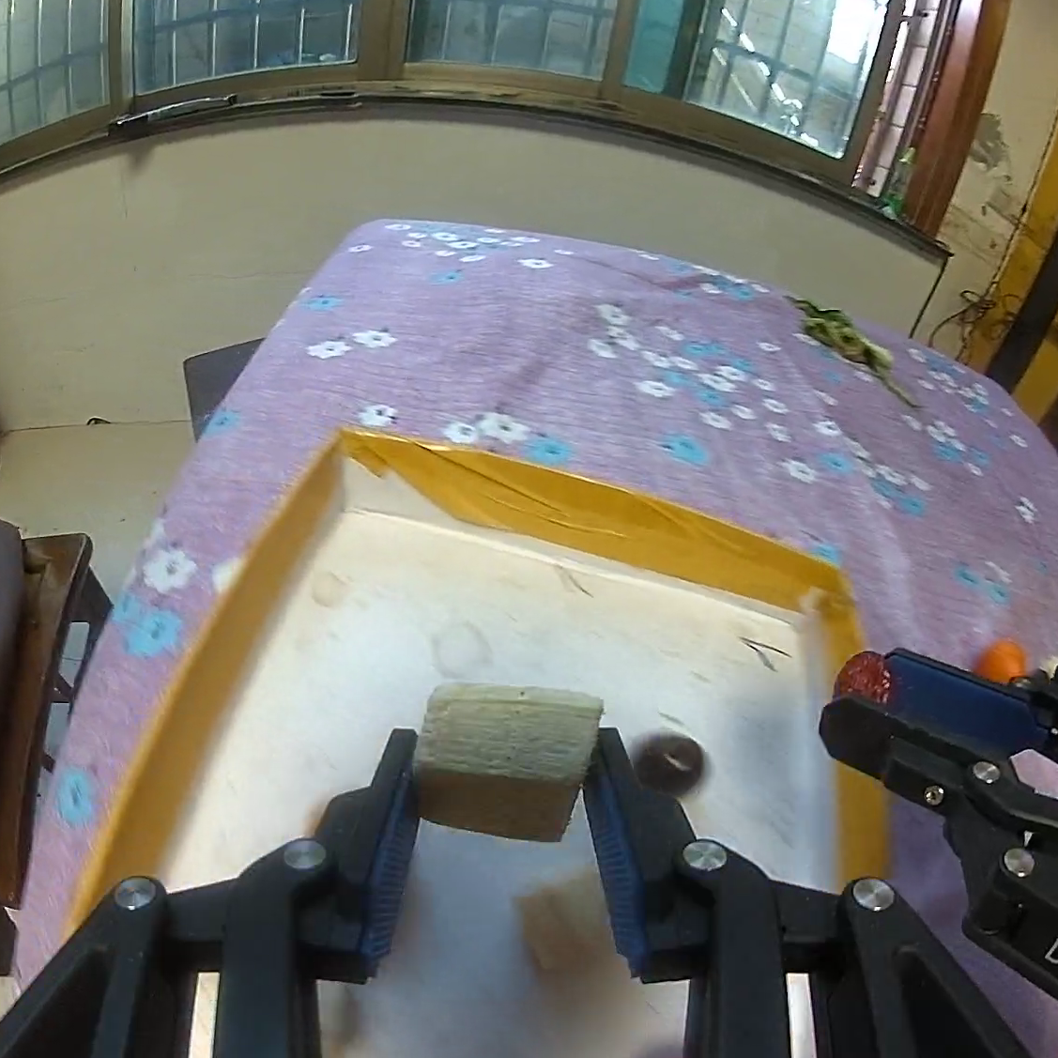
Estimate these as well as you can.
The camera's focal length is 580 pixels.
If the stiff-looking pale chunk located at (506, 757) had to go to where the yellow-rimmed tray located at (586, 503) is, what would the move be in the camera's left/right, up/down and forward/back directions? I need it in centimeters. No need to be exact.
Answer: 3 centimeters right, then 7 centimeters up, then 13 centimeters forward
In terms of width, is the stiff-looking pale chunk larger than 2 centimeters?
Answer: yes
